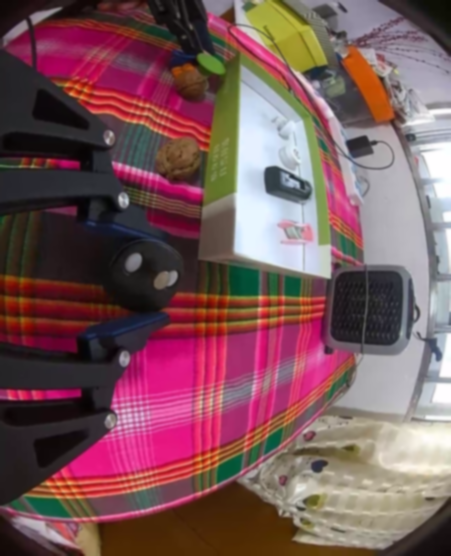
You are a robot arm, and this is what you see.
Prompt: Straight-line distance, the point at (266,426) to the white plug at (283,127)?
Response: approximately 13.9 in

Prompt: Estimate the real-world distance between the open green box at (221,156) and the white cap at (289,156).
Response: approximately 4.7 in

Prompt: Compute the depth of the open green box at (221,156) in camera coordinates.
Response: approximately 5.2 in

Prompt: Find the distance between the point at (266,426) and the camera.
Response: approximately 7.6 in

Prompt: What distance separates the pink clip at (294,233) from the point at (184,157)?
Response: approximately 5.2 in

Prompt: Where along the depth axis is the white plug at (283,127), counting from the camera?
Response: approximately 8.1 in

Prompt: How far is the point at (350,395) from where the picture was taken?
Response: approximately 18.7 in

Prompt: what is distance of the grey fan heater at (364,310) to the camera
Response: approximately 8.6 in

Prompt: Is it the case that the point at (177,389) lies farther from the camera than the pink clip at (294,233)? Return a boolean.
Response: false

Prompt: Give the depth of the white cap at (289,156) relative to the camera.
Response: approximately 8.1 in

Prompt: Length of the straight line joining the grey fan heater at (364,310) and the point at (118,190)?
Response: approximately 10.8 in

